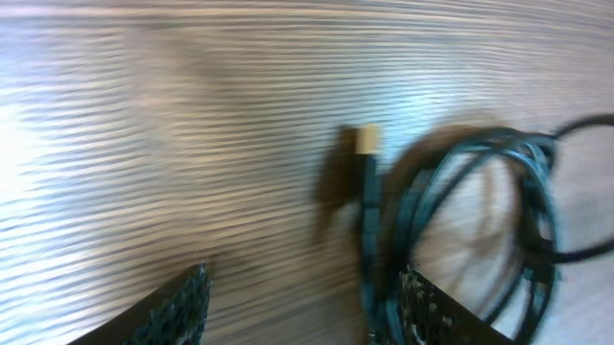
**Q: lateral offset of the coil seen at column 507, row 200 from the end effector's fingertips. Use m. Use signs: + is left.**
-0.114

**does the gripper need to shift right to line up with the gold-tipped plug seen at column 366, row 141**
yes

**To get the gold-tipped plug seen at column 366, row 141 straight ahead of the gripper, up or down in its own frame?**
up

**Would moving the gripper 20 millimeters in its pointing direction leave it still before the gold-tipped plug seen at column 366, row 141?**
yes

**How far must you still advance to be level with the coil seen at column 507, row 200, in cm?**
8.0

